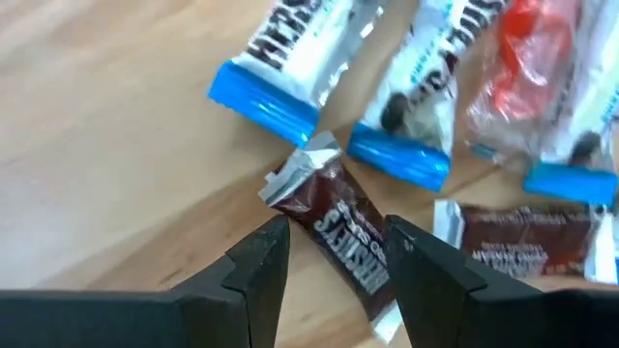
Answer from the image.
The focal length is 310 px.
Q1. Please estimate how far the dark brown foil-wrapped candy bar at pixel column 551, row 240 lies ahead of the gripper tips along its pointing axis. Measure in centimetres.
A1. Something like 0.6 centimetres.

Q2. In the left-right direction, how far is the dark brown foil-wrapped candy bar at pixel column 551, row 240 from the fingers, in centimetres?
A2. Estimate: 8.1 centimetres to the right.

